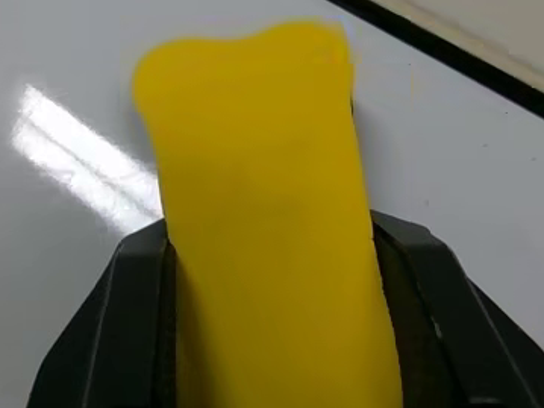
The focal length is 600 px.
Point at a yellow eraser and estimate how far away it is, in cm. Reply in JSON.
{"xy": [285, 343], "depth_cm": 8.3}
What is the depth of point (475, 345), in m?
0.066
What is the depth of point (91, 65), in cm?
12.1
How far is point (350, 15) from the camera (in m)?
0.122
